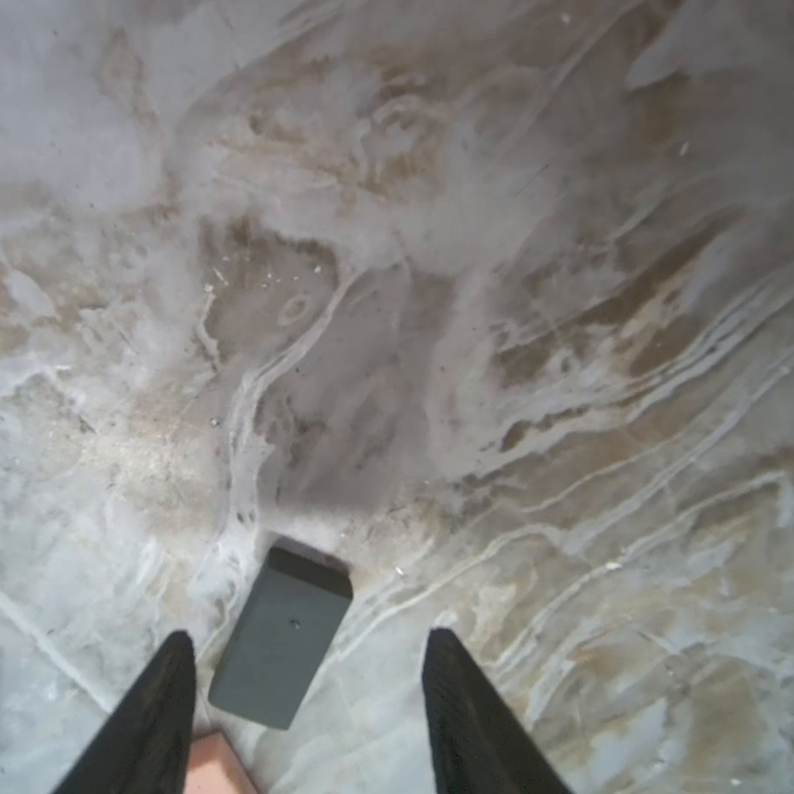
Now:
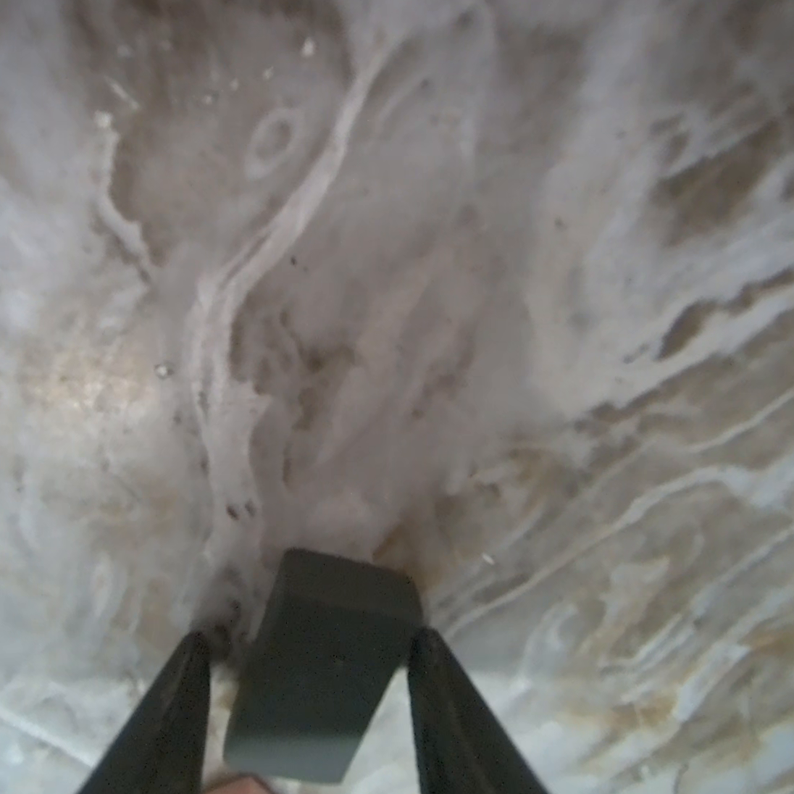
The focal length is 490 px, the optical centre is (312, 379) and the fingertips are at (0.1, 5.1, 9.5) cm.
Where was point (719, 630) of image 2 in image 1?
[553, 646]
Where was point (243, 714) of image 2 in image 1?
[224, 672]
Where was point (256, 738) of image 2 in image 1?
[231, 689]
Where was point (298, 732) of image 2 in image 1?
[262, 682]
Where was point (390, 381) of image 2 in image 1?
[345, 445]
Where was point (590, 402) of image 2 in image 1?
[462, 472]
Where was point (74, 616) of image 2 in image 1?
[122, 581]
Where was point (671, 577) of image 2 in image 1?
[517, 599]
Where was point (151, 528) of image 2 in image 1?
[187, 522]
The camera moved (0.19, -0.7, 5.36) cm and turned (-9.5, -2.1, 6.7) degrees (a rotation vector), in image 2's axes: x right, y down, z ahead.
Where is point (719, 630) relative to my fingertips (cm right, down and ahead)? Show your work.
Match in image 1: (553, 646)
Lens distortion: small
Without the rotation = (553, 646) rotated by (9.5, 2.1, -6.7) degrees = (582, 524)
Parallax in x = 582 - 719 = -137 px
Pixels from centre = 582 - 312 = 270 px
Depth = (focal length × move right - pixels from centre × move ahead) / parallax = (490 × 0.19 - 270 × 5.36) / (-137) = (93.1 - 1447.2) / (-137) = -1354.1 / (-137) = 9.9 cm
Right of the camera ≈ 8.3 cm
Down from the camera ≈ 4.8 cm
Offset = (right, down, depth) - fingertips = (8.3, 4.8, 9.9) - (0.1, 5.1, 9.5) = (8.2, -0.3, 0.4) cm
Would the fingertips close on that exact spot? no
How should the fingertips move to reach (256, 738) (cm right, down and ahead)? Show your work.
Match in image 1: (231, 689)
Lens distortion: small
Without the rotation = (231, 689) rotated by (9.5, 2.1, -6.7) degrees = (284, 590)
Parallax in y = 590 - 738 = -148 px
Pixels from centre = 590 - 379 = 211 px
Depth = (focal length × move down - pixels from centre × move ahead) / parallax = (490 × (-0.7) - 211 × 5.36) / (-148) = (-343 - 1130.96) / (-148) = -1473.96 / (-148) = 10.0 cm
Right of the camera ≈ -1.1 cm
Down from the camera ≈ 6.8 cm
Offset = (right, down, depth) - fingertips = (-1.1, 6.8, 10.0) - (0.1, 5.1, 9.5) = (-1.2, 1.7, 0.5) cm
Would the fingertips close on that exact spot? maybe
